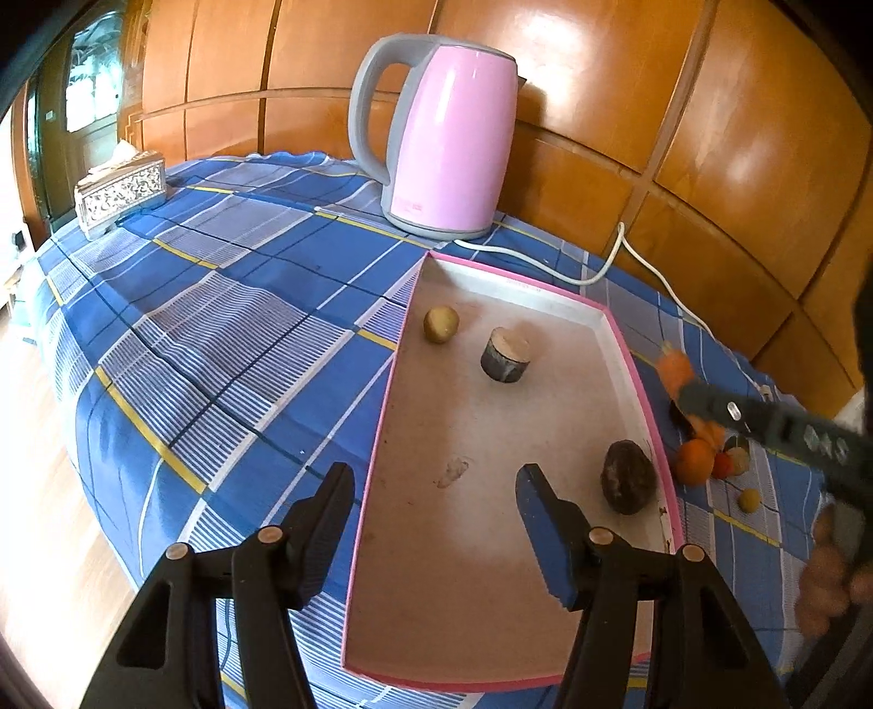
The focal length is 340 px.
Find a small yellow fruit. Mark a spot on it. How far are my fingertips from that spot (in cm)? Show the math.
Where the fingertips would meet: at (432, 467), depth: about 13.1 cm
Small yellow fruit: at (441, 321), depth: about 23.1 cm
Ahead = object depth - fingertip depth = 23.1 - 13.1 = 10.0 cm
Right of the fingertips: about 0.6 cm
Down from the fingertips: about -7.5 cm
Distance = sqrt(ahead^2 + right^2 + down^2) = sqrt(10.0^2 + 0.6^2 + (-7.5)^2) = 12.5 cm
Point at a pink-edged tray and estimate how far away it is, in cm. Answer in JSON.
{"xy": [453, 606], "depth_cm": 13.2}
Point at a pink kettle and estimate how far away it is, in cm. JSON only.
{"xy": [450, 136], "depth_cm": 27.6}
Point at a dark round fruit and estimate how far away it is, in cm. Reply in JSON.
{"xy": [628, 478], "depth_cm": 16.9}
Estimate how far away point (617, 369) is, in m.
0.258
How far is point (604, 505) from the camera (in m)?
0.184
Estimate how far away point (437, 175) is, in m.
0.308
